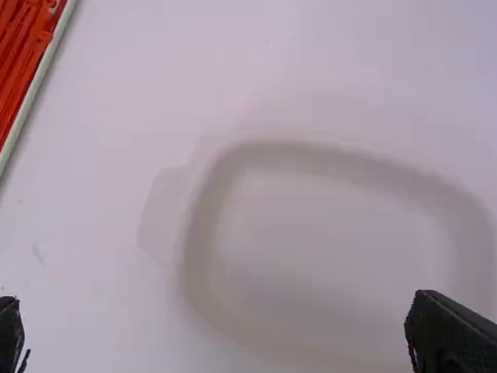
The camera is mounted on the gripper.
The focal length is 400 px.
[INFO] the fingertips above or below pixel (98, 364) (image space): above
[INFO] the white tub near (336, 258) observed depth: 27 cm
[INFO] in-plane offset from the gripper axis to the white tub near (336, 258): right by 8 cm, then down by 10 cm
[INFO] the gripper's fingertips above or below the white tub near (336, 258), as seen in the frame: below
